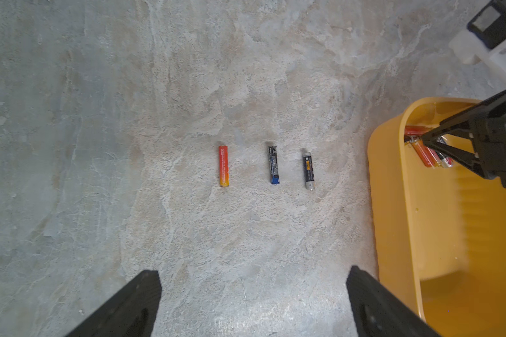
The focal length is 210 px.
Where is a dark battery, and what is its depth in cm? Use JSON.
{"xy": [271, 147], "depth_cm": 24.7}
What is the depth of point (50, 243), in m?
0.198
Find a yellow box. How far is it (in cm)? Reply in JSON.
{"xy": [454, 238], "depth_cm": 29.3}
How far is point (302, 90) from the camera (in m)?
0.273
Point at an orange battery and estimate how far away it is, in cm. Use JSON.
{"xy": [224, 172], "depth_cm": 23.1}
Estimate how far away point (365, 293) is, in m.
0.080
